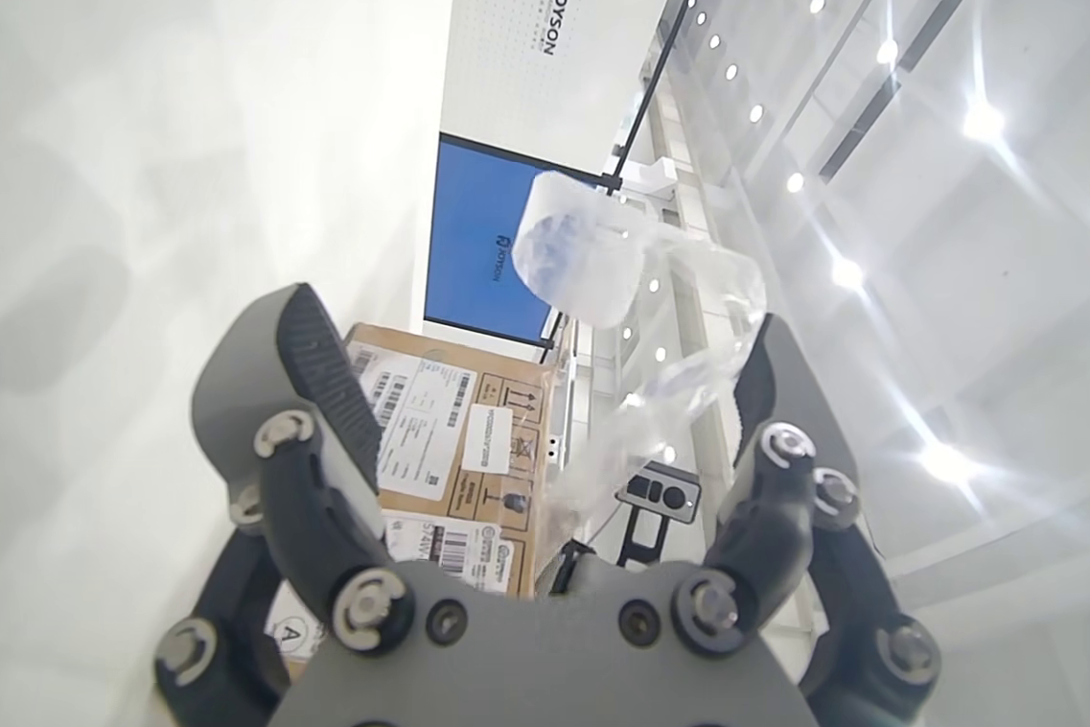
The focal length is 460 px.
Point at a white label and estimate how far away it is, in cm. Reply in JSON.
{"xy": [490, 425], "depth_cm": 31.0}
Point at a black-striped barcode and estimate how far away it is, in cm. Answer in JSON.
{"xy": [401, 383], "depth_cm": 30.9}
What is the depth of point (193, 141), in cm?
14.1
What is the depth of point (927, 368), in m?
4.096
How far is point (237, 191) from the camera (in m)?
0.169
